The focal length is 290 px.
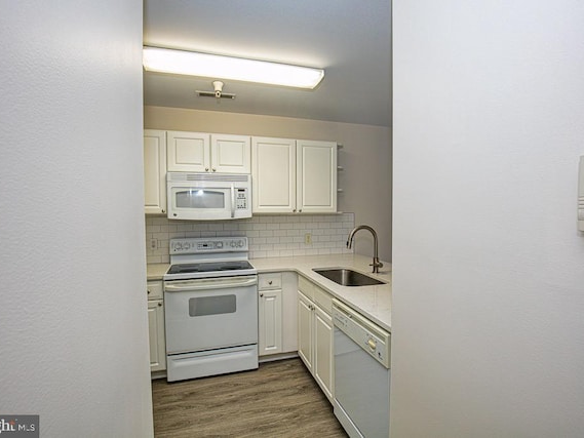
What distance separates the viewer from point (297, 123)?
125 inches

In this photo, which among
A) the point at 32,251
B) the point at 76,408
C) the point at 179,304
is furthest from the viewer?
the point at 179,304

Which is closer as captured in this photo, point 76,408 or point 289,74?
point 76,408

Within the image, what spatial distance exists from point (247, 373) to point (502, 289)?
236 cm

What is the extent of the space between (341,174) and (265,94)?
1315 mm

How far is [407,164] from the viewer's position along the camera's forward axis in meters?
1.06

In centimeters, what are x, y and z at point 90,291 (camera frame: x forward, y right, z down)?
(58, -41, 15)

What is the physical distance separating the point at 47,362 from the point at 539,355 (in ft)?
3.12

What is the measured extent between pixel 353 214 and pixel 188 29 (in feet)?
8.07

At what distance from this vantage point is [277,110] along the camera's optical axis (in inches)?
114

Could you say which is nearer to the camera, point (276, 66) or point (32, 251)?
point (32, 251)

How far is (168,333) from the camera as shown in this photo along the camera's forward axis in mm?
2363

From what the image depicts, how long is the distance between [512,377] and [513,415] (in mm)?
93

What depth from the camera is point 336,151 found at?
118 inches

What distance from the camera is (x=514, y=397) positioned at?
69 centimetres

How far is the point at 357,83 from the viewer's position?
231cm

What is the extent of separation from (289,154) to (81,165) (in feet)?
7.89

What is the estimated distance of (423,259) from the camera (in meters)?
1.00

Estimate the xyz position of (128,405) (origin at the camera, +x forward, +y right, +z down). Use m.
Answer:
(0.86, -0.49, 0.56)

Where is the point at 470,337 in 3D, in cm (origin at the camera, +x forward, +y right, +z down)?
(81, 51, 34)

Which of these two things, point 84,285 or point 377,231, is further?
point 377,231

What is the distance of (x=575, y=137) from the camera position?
0.57 metres

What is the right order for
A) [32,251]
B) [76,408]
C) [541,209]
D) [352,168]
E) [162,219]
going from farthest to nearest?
[352,168], [162,219], [541,209], [76,408], [32,251]
